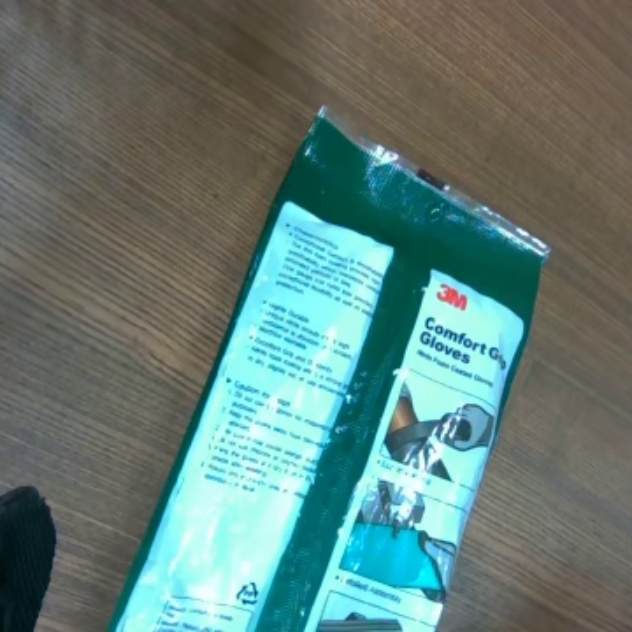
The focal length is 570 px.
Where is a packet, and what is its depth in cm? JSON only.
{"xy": [306, 527], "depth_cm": 22.1}
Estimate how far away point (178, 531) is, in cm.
20.7
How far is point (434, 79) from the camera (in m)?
0.284
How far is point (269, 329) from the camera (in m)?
0.226
